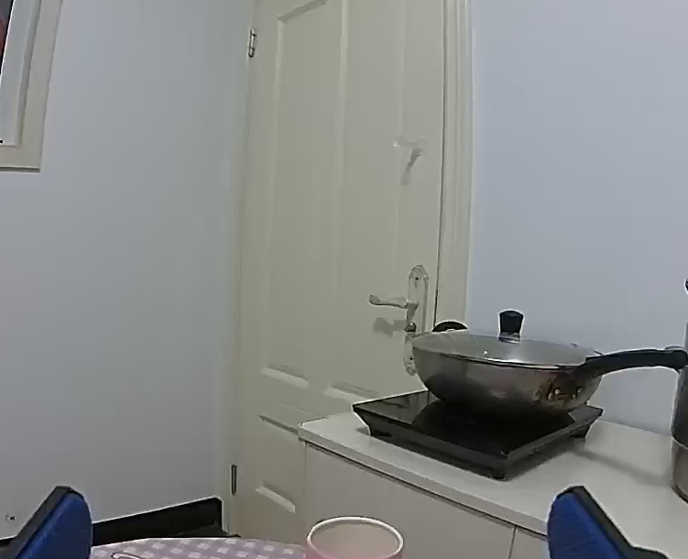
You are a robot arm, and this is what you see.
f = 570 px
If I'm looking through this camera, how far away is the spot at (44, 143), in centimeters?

152.1 cm

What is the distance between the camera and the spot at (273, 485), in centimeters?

174.9 cm

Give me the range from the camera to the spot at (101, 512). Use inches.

65.7 in

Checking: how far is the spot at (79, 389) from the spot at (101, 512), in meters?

0.441 m

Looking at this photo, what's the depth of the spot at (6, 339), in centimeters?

146.9 cm

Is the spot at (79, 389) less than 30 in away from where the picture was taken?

no

